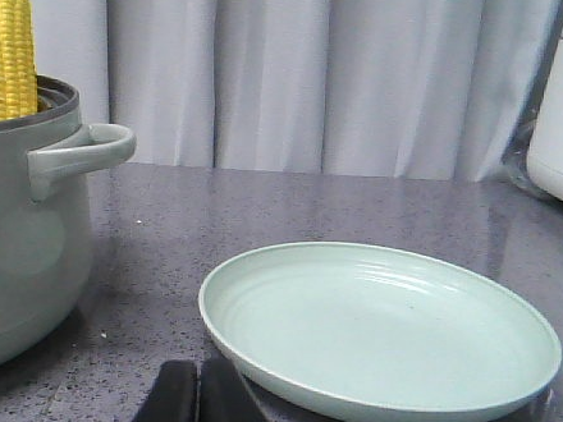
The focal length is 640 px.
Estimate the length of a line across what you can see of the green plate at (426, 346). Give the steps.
True size ≈ 18.6 cm
Opposite edges: (199, 300), (555, 372)
Apparent size = √((555 − 199)² + (372 − 300)²) = 363 px
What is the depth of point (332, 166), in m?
0.765
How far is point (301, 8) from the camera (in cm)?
68.8
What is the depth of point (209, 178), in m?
0.726
